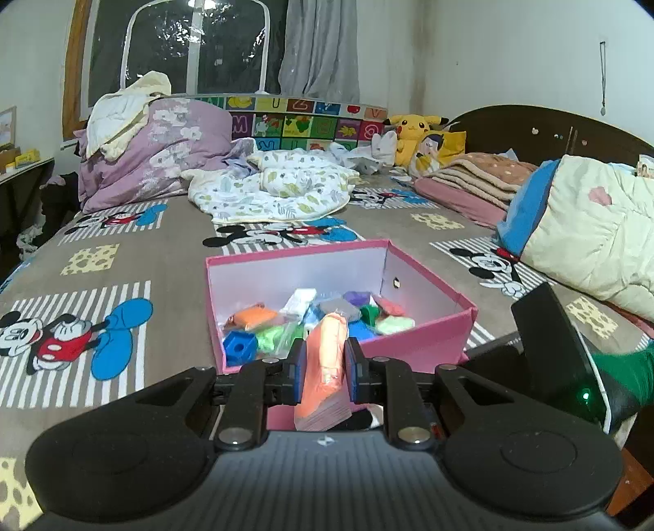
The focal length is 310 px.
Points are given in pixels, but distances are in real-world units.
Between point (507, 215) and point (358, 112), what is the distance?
1300mm

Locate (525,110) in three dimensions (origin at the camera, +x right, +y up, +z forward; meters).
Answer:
(1.037, 0.832, 1.159)

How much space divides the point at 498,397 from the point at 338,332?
0.10 meters

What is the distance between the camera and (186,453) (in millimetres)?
50

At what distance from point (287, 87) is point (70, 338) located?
165.5cm

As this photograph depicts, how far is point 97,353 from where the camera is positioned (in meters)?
0.33

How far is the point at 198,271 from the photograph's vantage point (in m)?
0.57

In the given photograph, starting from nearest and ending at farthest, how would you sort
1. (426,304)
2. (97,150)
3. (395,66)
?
(426,304), (97,150), (395,66)

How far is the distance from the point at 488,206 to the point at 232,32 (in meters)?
1.57

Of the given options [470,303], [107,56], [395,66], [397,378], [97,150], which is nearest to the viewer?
[397,378]

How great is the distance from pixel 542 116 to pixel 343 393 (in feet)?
5.43

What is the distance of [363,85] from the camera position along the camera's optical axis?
1726mm

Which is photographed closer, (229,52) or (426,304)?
(426,304)

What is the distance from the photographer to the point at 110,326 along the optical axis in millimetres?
388

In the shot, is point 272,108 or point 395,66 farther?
point 395,66

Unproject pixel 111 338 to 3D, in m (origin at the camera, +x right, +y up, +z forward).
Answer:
(-0.315, -0.099, 0.365)

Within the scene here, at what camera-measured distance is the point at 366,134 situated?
1878 millimetres

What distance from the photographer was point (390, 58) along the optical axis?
1688 millimetres

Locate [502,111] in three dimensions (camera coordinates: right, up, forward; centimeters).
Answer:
(96.4, 87.3, 128.3)

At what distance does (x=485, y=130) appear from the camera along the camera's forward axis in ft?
4.48

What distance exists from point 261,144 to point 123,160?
90.9 cm

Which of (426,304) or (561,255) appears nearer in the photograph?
(426,304)

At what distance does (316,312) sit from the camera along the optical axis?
41.7cm
